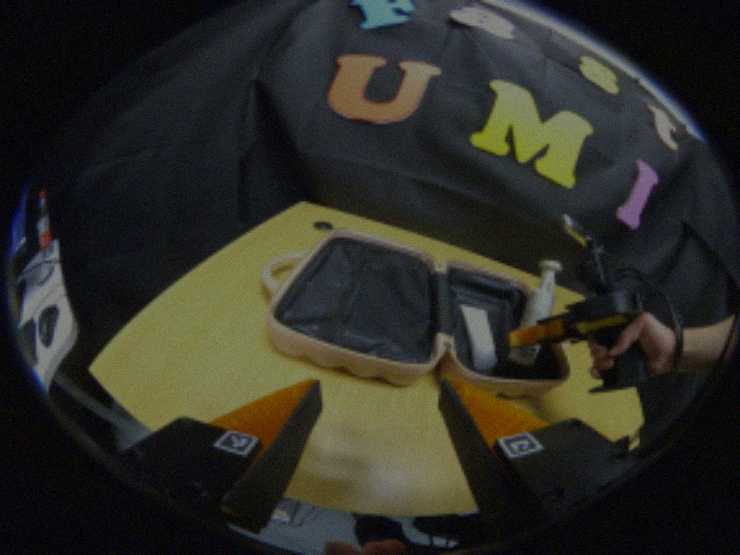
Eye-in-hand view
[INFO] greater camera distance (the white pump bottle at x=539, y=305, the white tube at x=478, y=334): The white tube.
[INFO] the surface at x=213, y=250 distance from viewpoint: 29.2 inches.
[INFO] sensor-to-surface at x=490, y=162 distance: 21.6 inches.
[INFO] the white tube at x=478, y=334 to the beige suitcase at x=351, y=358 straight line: 8.7 inches.
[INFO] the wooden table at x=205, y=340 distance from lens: 10.6 inches.
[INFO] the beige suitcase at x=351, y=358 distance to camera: 10.4 inches.
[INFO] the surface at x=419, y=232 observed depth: 28.4 inches.
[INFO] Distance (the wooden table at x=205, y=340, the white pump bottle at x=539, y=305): 18.5 inches.
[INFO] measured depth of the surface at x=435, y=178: 24.3 inches.
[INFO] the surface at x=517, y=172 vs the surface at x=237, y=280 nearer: The surface at x=237, y=280.
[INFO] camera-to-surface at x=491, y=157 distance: 21.3 inches.
